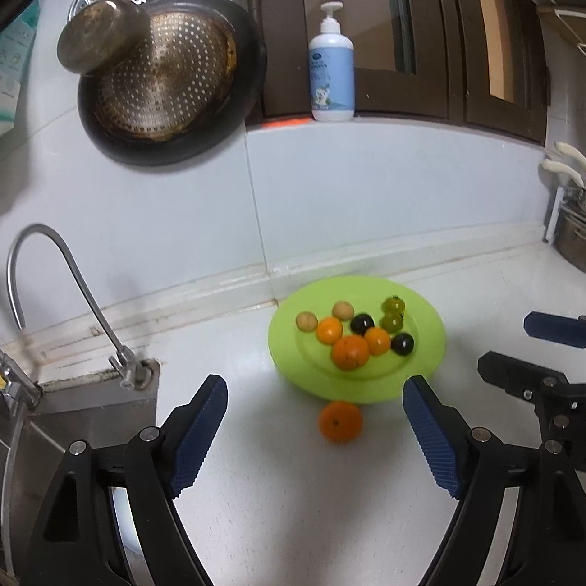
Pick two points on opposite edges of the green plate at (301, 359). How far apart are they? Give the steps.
True size ~ 21.4 cm
Edges: (269, 330), (445, 348)
Apparent size = sqrt((445 - 269)**2 + (348 - 330)**2) = 177 px
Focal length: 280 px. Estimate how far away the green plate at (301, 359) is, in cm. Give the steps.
Distance = focal length * true size / apparent size = 280 * 21.4 / 177 = 33.9 cm
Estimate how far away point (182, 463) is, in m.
0.07
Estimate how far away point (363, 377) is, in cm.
29.2
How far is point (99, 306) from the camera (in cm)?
33.6
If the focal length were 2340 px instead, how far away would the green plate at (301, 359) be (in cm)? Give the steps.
Distance = focal length * true size / apparent size = 2340 * 21.4 / 177 = 282.9 cm
